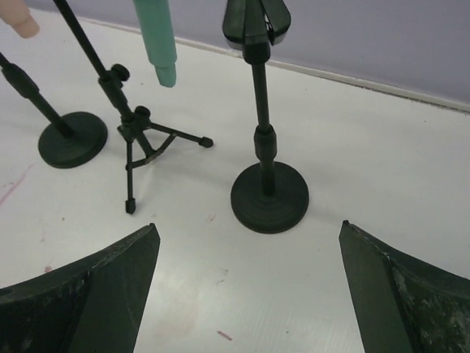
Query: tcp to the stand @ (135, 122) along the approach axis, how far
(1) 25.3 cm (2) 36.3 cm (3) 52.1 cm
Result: 1
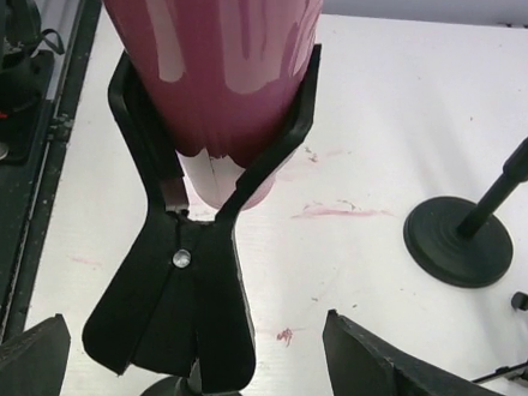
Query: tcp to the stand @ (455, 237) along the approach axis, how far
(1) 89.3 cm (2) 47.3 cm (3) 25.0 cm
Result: 3
